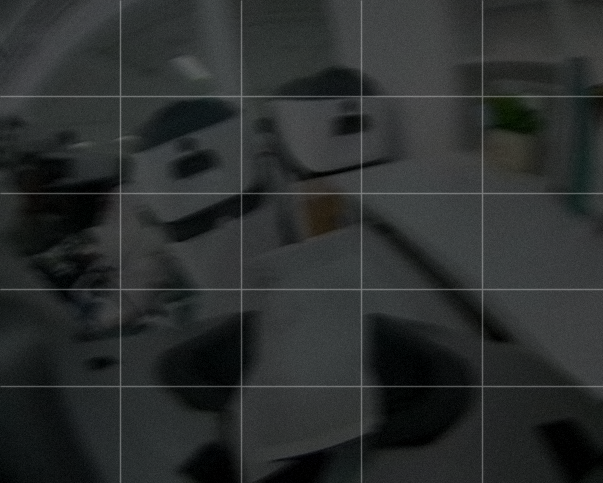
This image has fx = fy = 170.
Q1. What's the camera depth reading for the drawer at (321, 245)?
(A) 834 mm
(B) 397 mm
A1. (B) 397 mm

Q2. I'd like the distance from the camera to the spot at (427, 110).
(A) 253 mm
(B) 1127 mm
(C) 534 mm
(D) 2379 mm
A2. (C) 534 mm

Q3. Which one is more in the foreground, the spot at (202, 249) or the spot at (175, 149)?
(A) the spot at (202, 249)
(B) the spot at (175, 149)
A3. (B) the spot at (175, 149)

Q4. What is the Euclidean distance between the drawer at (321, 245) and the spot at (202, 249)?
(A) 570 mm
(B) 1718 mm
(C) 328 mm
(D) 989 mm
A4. (A) 570 mm

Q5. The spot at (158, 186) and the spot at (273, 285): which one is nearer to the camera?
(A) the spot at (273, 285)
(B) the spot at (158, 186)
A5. (A) the spot at (273, 285)

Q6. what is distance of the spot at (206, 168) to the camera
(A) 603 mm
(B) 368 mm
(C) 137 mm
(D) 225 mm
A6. (A) 603 mm

